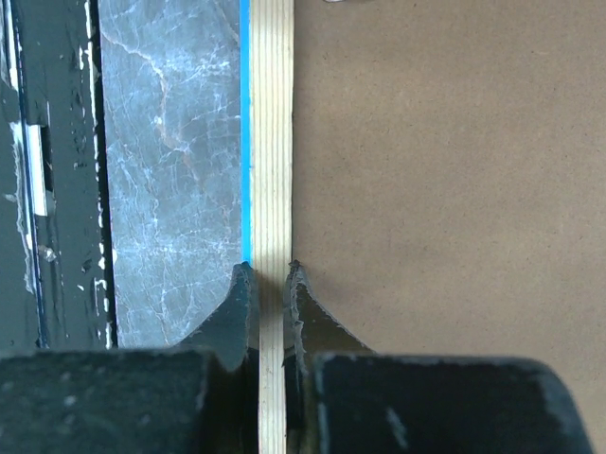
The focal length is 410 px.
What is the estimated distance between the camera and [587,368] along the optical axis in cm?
20.0

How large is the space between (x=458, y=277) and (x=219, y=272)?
0.178 meters

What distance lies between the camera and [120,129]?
293 millimetres

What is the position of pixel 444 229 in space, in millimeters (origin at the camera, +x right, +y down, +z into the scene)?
(58, 1, 173)

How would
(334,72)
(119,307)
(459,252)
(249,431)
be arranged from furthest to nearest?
(119,307) > (459,252) > (334,72) > (249,431)

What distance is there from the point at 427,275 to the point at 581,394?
105mm

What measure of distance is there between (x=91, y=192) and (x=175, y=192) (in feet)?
0.226

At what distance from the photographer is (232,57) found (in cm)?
27.7

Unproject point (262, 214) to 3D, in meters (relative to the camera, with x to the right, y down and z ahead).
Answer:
(-0.013, -0.004, 0.135)

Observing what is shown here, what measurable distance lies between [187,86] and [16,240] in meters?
0.187

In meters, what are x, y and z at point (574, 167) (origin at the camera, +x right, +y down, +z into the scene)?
(0.115, -0.025, 0.179)

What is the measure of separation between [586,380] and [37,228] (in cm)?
37.1

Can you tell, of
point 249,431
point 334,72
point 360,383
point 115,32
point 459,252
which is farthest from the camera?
point 115,32

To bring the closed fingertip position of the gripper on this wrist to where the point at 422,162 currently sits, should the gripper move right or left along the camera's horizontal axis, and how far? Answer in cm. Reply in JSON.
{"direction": "right", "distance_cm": 5.8}

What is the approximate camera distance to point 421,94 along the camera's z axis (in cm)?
16.0

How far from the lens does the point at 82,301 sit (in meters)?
0.317

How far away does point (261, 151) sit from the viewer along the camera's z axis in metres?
0.133

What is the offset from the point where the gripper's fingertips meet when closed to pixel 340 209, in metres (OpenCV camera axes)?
(0.025, -0.024, 0.012)

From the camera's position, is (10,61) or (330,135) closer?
(330,135)

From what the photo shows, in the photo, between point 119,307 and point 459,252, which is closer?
point 459,252

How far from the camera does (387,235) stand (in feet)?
0.552

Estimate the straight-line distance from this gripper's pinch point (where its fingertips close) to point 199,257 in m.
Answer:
0.166

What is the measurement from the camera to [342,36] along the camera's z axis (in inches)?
5.87

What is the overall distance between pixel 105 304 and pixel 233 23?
232 millimetres

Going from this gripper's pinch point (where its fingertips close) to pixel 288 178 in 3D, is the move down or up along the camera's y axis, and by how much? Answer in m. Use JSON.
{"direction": "up", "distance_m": 0.033}

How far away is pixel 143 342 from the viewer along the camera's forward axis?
316 millimetres

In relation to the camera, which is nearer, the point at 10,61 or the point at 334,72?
the point at 334,72
